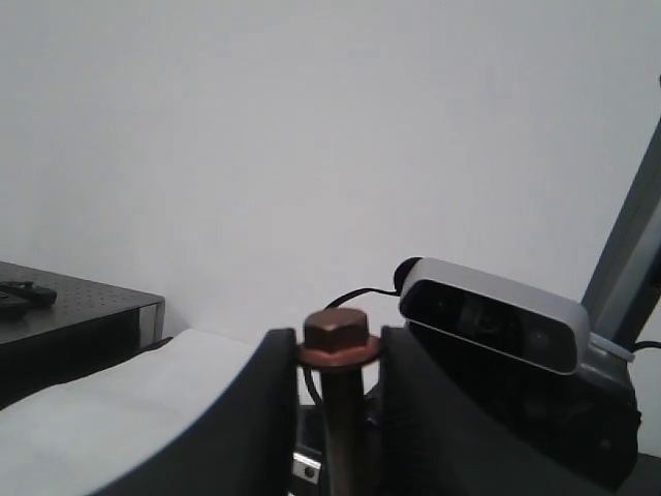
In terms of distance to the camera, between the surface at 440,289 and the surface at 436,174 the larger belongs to the surface at 436,174.
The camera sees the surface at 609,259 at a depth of 0.339 meters.
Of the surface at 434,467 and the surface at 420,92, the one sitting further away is the surface at 420,92.
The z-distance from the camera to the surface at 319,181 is 0.825 meters.
